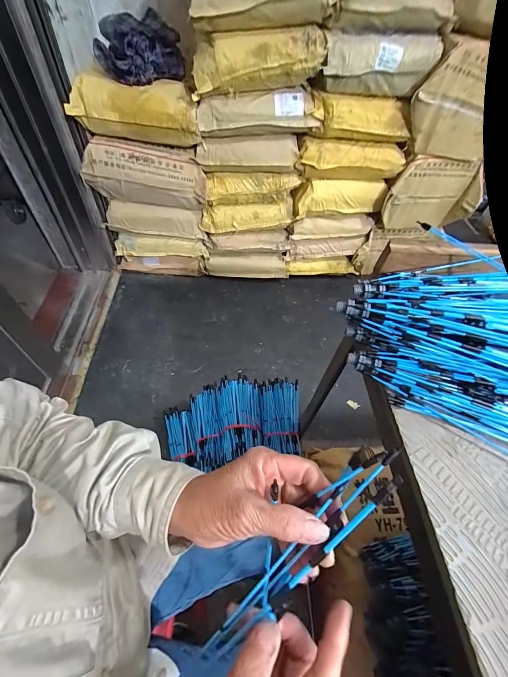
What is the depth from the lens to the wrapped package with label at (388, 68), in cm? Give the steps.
Edge pixels: (327, 57), (440, 60)
Physical size parallel to the image plane ≈ 36.4 cm
Size in the image = √((440 - 327)² + (60 - 57)²) = 113 px
Focal length ≈ 300 px
Distance from the camera = focal length × physical size / size in the image = 300 × 36.4 / 113 = 96.6 cm
